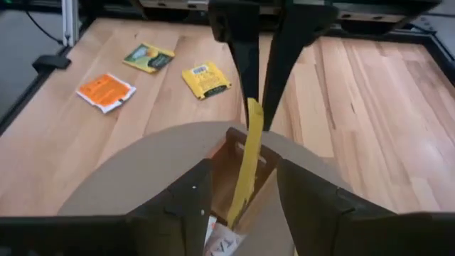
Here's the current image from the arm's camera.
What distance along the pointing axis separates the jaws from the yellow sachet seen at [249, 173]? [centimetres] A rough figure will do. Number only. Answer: 2
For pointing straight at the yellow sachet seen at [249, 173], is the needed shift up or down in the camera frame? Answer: down
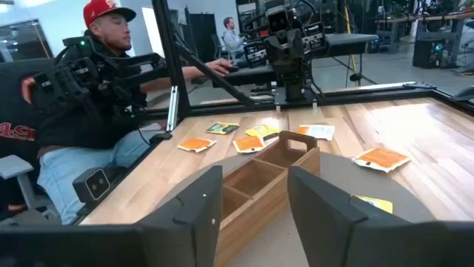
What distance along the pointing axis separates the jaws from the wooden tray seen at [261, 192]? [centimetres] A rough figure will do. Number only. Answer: 16
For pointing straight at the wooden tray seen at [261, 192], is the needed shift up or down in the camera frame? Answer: down
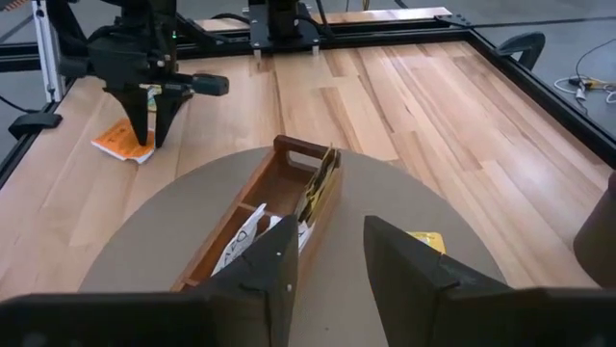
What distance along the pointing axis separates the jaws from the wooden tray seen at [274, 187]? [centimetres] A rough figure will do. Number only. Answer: 20
